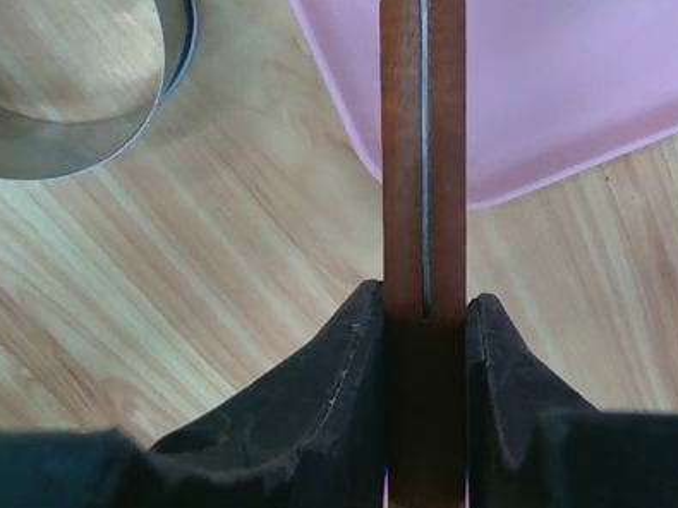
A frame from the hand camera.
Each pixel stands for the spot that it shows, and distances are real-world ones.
As the crow flies, the spot at (285, 28) to the spot at (440, 210) is 103 mm.
Looking through the camera, the spot at (88, 218) is about 227 mm away.
The distance from the camera to the spot at (285, 28) is 201 mm.
From where the picture was taken, the spot at (78, 122) is about 212 mm away.
The Euclidean distance from the spot at (376, 261) to the spot at (435, 157) measures 123 mm.
The distance between the lens and the spot at (376, 261) is 239 mm.
The distance separating the spot at (78, 122) and the spot at (88, 218) is roughly 30 mm.
